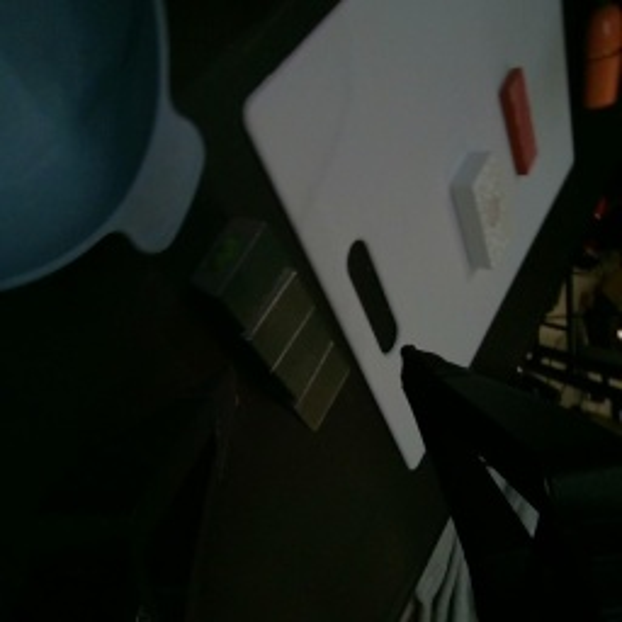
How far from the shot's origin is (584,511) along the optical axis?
7.2 centimetres

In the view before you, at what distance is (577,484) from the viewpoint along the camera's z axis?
0.236 ft

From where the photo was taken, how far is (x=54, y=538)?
0.226 feet

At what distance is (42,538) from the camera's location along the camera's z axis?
6.9 centimetres

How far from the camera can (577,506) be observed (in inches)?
2.83
